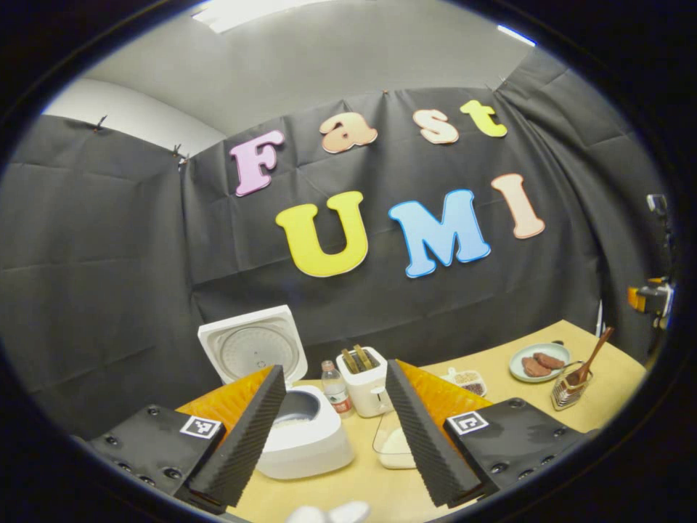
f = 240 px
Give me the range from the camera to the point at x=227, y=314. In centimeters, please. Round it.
Approx. 92 cm.
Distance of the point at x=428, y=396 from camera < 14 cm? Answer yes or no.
Yes.
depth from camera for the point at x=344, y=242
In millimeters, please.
Approx. 877 mm.
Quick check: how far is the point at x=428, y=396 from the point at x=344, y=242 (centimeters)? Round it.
Approx. 80 cm.
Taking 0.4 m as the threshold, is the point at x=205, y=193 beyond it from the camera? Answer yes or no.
Yes.
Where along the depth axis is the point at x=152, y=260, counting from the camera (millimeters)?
Approx. 751 mm.
